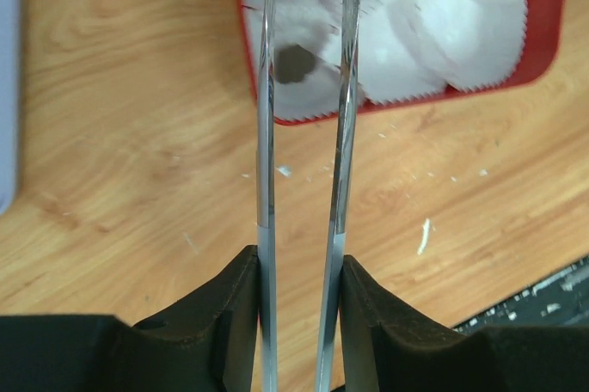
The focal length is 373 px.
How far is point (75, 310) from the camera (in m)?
0.301
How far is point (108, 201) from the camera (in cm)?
27.2
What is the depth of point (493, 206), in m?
0.322
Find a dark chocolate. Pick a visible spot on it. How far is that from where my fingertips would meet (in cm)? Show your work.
Where the fingertips would meet: pixel (300, 256), depth: about 14.9 cm
Dark chocolate: pixel (294, 62), depth: about 23.9 cm
Forward = object depth - fingertip depth = 23.9 - 14.9 = 9.0 cm
Right of the fingertips: about -0.4 cm
Down from the fingertips: about -11.4 cm
Straight-line distance = sqrt(forward^2 + right^2 + down^2) = sqrt(9.0^2 + (-0.4)^2 + (-11.4)^2) = 14.5 cm
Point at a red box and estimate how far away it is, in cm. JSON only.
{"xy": [542, 52], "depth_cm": 22.8}
